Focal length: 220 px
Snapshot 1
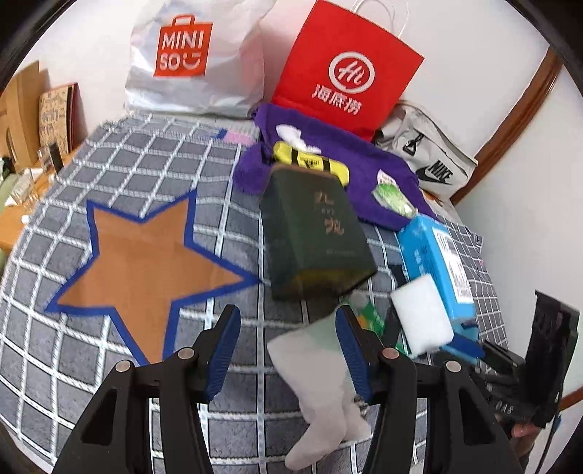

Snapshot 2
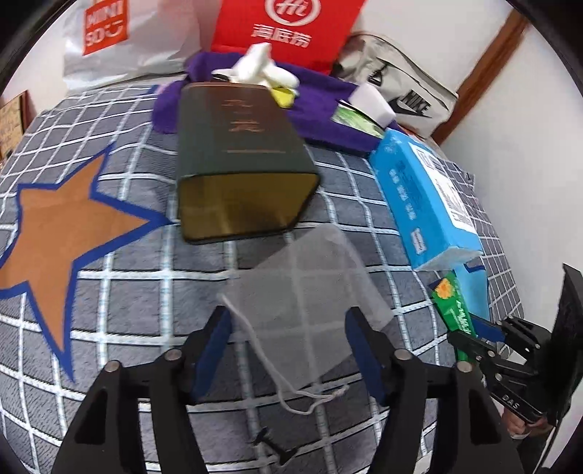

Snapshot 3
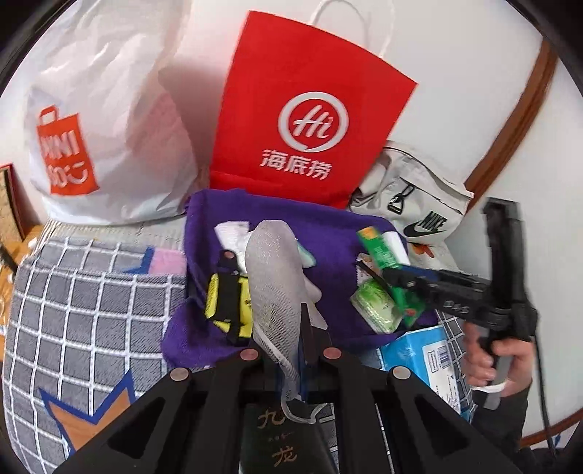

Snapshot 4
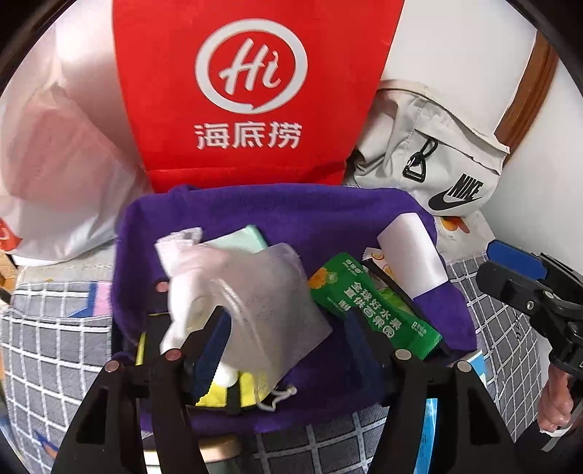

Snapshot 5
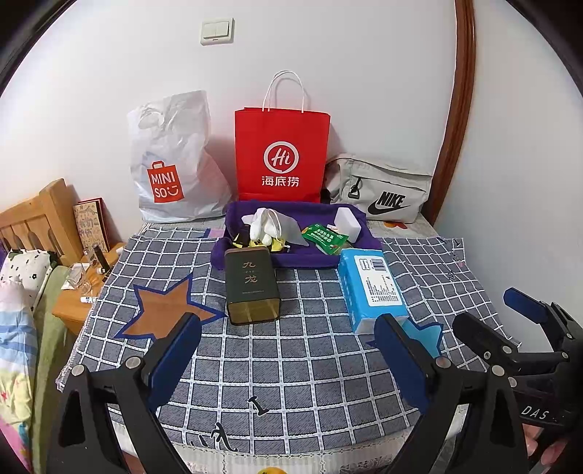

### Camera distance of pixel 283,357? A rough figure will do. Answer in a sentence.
The estimated depth of pixel 283,357 from the camera is 308 millimeters.

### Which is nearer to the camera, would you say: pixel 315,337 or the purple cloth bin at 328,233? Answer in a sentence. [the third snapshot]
Comparing pixel 315,337 and the purple cloth bin at 328,233, the smaller distance from the camera belongs to pixel 315,337.

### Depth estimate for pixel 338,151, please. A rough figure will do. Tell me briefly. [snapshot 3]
The z-distance from the camera to pixel 338,151 is 278 millimeters.

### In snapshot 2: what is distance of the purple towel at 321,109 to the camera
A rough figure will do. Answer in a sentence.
Seen from the camera, the purple towel at 321,109 lies at a depth of 289 millimeters.

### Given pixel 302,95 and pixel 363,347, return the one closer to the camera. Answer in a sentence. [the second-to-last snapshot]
Of pixel 302,95 and pixel 363,347, the camera is closer to pixel 363,347.

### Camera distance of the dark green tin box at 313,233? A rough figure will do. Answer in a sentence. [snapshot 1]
Judging by eye, the dark green tin box at 313,233 is 170 millimeters from the camera.

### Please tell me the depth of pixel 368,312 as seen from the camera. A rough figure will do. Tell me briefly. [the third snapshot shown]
From the lens, pixel 368,312 is about 268 millimeters away.

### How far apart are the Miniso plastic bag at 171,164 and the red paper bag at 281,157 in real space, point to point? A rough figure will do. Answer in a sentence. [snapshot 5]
Going straight from the Miniso plastic bag at 171,164 to the red paper bag at 281,157 covers 262 millimeters.

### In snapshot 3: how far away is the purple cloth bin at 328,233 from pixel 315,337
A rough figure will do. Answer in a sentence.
Measured point to point, pixel 315,337 and the purple cloth bin at 328,233 are 279 millimeters apart.

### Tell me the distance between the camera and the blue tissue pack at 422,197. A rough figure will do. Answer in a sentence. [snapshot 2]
Along the camera's viewing axis, the blue tissue pack at 422,197 is 180 millimeters out.

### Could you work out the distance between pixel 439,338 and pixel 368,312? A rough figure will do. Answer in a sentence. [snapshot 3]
Measured point to point, pixel 439,338 and pixel 368,312 are 109 millimeters apart.

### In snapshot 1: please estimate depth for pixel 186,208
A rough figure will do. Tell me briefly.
The distance between the lens and pixel 186,208 is 209 millimeters.

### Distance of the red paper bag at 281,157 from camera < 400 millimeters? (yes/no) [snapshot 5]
No.

